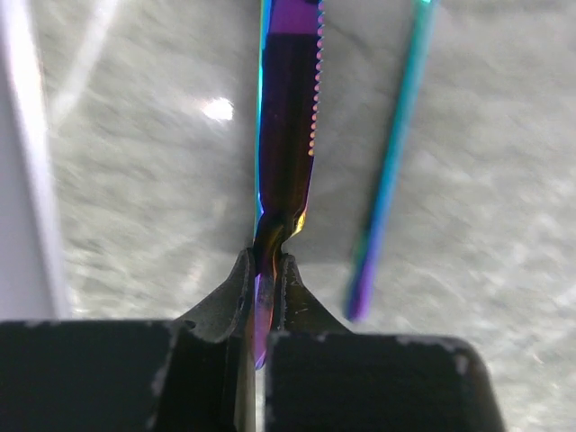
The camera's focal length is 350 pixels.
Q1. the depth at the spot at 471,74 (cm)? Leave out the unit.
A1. 10.8

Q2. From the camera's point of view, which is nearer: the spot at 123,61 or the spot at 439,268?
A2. spot at 123,61

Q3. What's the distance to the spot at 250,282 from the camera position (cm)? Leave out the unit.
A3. 10.6

